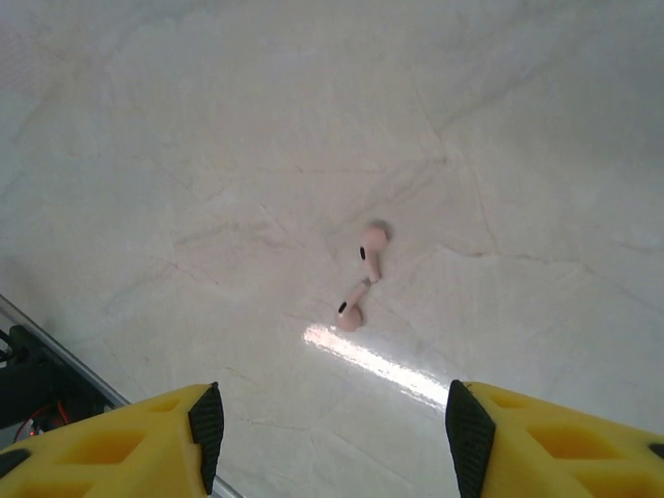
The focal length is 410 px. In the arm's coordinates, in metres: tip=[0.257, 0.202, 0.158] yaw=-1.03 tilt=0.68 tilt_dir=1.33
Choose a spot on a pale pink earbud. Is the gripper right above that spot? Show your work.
Pale pink earbud: at (375, 238)
Spot straight below the gripper: (469, 313)
Error right in the image ≈ -0.054 m
Error up in the image ≈ 0.043 m
Image right, in the arm's axes = (cos(yaw), sin(yaw)) = (cos(-1.03), sin(-1.03)) = (0.515, -0.857)
Image up, in the arm's axes = (-sin(yaw), cos(yaw)) = (0.857, 0.515)
Move = error right × image right + error up × image up = -0.054 × (0.515, -0.857) + 0.043 × (0.857, 0.515) = (0.009, 0.068) m
Target = tip + move = (0.257, 0.202) + (0.009, 0.068) = (0.266, 0.270) m
Length of the move = √(0.009² + 0.068²) = 0.069 m
Lined up (within 0.02 m)? 0.069 ≥ 0.02, so no
